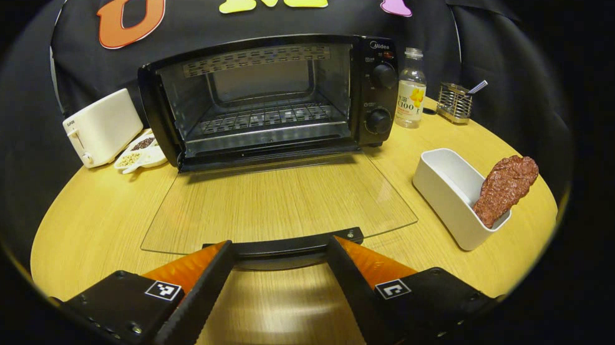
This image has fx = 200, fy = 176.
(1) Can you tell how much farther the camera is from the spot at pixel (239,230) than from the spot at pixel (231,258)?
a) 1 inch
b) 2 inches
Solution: b
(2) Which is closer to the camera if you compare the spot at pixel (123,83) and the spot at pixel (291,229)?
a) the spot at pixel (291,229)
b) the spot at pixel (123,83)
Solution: a
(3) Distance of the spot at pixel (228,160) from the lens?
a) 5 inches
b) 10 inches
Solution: b
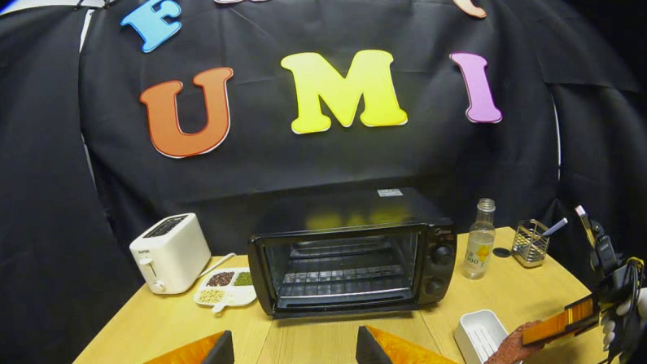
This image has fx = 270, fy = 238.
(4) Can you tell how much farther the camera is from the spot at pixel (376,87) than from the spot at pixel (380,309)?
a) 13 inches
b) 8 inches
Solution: a
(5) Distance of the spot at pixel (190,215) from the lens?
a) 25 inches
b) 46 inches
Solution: a
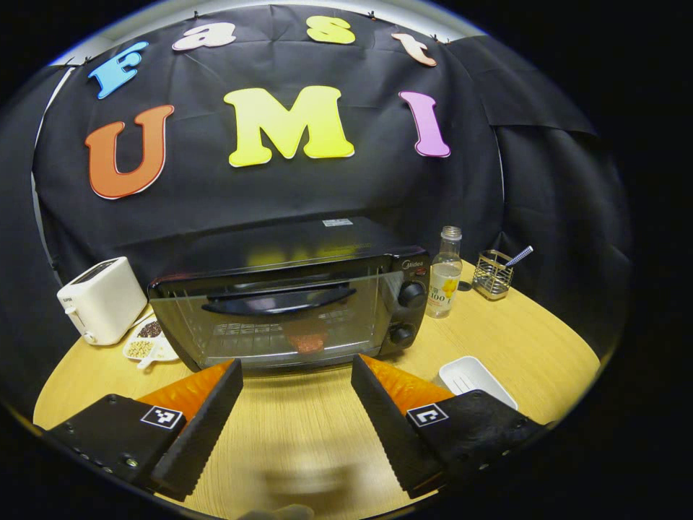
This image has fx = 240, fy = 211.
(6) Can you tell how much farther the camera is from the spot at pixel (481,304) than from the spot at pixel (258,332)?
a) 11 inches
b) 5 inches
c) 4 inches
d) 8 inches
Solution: d
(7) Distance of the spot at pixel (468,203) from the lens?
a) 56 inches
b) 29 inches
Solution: b
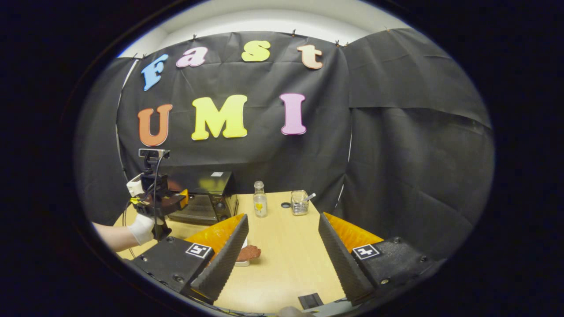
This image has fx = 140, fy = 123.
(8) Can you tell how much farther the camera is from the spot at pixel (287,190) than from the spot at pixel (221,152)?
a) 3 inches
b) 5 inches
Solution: b
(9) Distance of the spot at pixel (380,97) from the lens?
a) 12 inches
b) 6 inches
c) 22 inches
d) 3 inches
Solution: c
